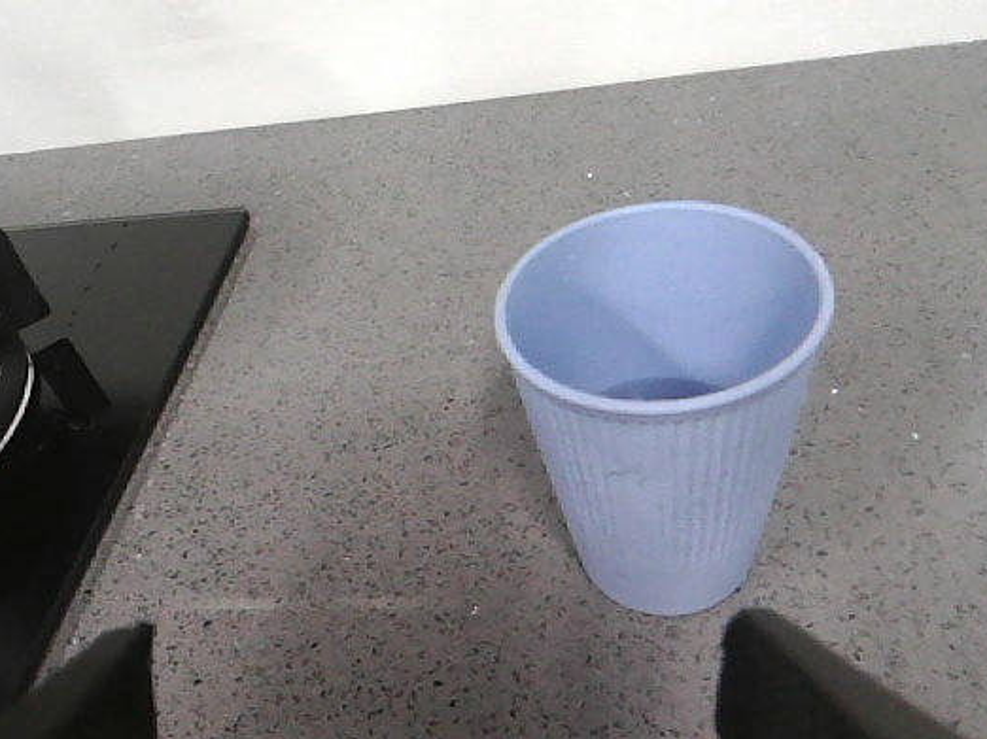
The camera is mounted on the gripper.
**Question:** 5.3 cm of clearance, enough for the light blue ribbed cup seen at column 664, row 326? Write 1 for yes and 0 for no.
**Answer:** 0

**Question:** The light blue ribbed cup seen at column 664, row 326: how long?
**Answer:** 0.113 m

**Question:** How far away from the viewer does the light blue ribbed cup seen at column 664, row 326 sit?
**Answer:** 0.278 m

